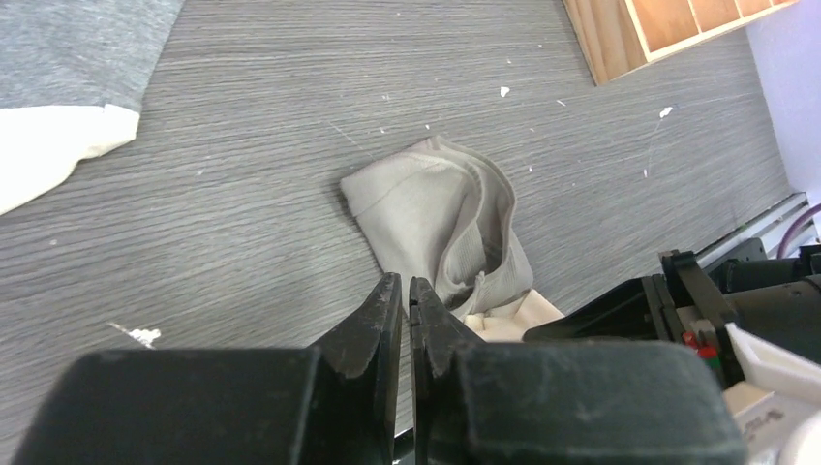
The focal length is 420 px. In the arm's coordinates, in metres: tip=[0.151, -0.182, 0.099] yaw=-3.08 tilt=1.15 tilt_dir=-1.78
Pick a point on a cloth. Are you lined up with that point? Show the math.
Cloth: pixel (432, 199)
Going straight down, the gripper lands at: (320, 297)
Offset right in the image: about 0.066 m
Offset up in the image: about 0.062 m
Image right, in the arm's axes = (cos(yaw), sin(yaw)) = (cos(-3.08), sin(-3.08)) = (-0.998, -0.062)
Image up, in the arm's axes = (-sin(yaw), cos(yaw)) = (0.062, -0.998)
Move = offset right * image right + offset up * image up = 0.066 * (-0.998, -0.062) + 0.062 * (0.062, -0.998) = (-0.062, -0.066) m
New position = tip + move = (0.151, -0.182) + (-0.062, -0.066) = (0.089, -0.248) m
Length of the move = sqrt((-0.062)^2 + (-0.066)^2) = 0.091 m
Lined up (within 0.02 m)? 0.091 >= 0.02, so no
